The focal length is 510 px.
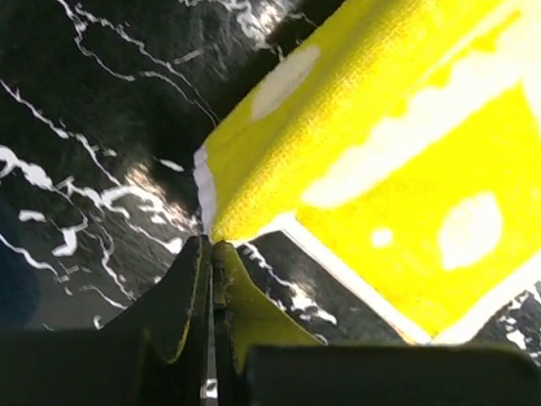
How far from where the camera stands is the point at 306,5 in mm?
213

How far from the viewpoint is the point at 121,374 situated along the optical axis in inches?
1.38

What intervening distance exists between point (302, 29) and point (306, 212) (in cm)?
8.0

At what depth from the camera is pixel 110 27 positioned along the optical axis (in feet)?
0.665

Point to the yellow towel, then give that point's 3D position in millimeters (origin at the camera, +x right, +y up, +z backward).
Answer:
[414, 121], at (63, 36, -229)

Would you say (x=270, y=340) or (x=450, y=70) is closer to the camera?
(x=270, y=340)

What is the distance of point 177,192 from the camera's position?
23.0 centimetres

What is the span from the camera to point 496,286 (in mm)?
264

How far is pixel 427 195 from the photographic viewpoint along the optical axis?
0.241 metres

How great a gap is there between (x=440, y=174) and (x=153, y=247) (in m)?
0.137

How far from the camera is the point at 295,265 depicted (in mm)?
251

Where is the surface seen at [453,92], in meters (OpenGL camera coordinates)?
(0.079, 0.048, -0.228)

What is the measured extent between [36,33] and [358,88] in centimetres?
14.2

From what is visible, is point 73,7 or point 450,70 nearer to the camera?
point 73,7

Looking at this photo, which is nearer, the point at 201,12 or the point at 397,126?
the point at 201,12

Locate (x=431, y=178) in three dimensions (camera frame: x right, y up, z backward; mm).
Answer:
(73, 11, -239)

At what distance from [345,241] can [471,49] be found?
0.100m

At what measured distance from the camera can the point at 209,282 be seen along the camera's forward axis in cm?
11.0
